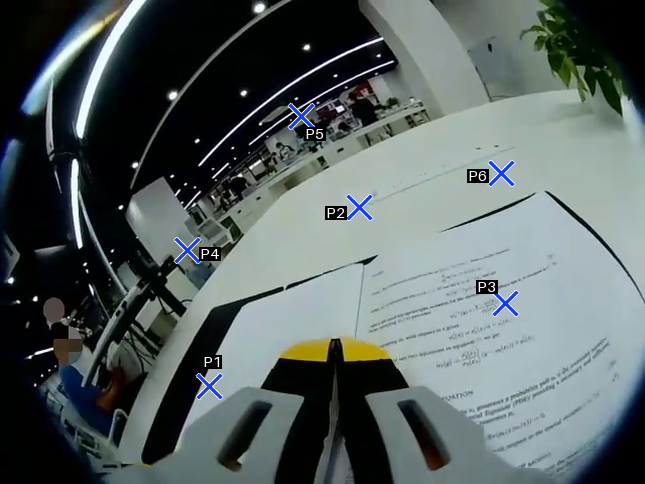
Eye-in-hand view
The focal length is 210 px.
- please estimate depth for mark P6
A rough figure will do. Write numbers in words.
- Seven inches.
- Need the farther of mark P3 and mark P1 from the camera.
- Mark P1.
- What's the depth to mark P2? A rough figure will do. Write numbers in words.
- Thirteen inches.
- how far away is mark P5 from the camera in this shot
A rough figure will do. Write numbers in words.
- Two hundred fifteen inches.
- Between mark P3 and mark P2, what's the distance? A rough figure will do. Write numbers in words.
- Eleven inches.
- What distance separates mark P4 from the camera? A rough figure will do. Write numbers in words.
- One hundred thirty-five inches.
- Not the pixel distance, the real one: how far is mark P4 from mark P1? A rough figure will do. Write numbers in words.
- One hundred sixty-five inches.
